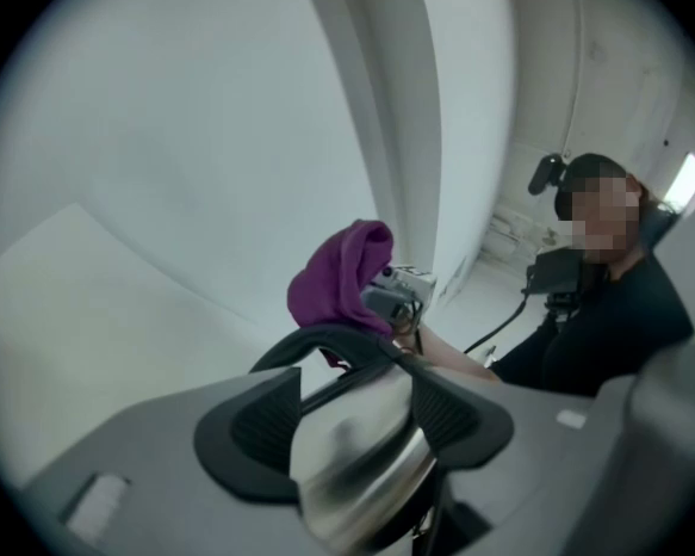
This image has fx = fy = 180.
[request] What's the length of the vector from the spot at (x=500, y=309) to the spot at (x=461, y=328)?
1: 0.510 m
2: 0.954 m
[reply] 1
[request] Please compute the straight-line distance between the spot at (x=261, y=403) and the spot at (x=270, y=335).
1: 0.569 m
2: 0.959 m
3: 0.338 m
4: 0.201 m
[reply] 1
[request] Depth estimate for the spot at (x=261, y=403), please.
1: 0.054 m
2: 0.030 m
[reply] 1
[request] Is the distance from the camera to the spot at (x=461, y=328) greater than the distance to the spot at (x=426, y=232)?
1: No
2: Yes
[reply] 2
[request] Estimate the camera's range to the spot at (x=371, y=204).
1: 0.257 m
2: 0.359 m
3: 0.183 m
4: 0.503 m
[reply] 4
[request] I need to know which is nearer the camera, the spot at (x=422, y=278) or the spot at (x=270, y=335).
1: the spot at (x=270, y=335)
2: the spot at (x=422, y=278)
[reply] 2
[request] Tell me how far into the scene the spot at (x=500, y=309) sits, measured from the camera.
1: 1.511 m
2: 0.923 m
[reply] 1
